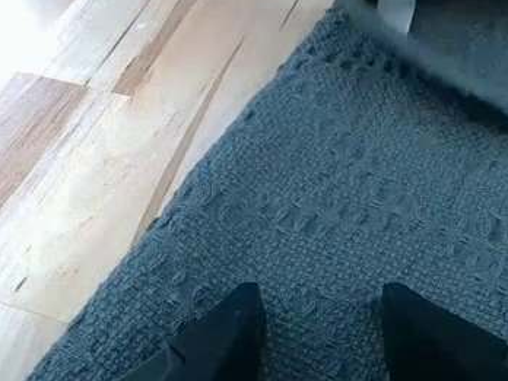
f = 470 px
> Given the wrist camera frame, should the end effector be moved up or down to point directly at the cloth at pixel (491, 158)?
Up in the wrist-cam view.
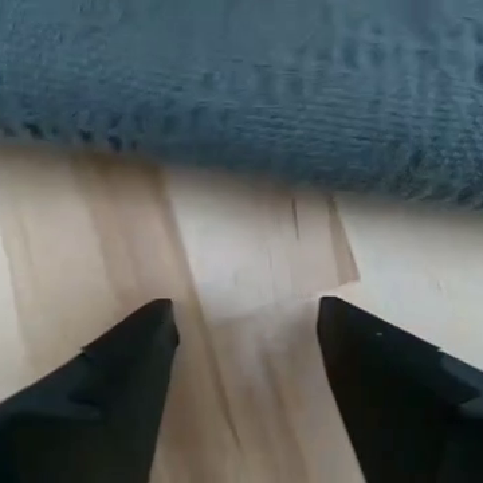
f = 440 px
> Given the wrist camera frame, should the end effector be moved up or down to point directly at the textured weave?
Up in the wrist-cam view.
